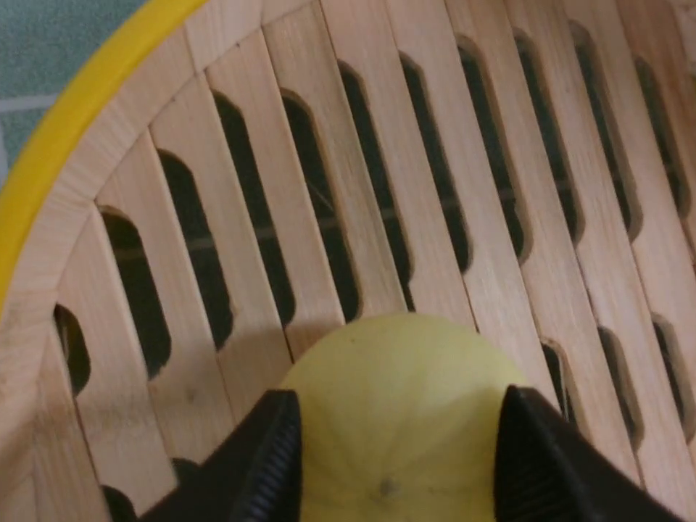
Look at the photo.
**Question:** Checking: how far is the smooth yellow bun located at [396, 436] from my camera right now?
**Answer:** 10.5 cm

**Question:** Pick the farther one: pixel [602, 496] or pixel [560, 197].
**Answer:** pixel [560, 197]

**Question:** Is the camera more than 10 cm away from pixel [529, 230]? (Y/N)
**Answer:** Y

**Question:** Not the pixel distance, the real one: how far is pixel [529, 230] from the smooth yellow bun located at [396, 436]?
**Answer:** 7.1 cm

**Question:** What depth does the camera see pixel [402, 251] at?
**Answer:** 15.0 cm

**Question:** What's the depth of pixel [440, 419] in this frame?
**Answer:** 10.6 cm

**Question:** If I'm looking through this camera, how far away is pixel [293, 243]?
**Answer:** 14.4 cm

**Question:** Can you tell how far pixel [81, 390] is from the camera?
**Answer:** 13.3 cm

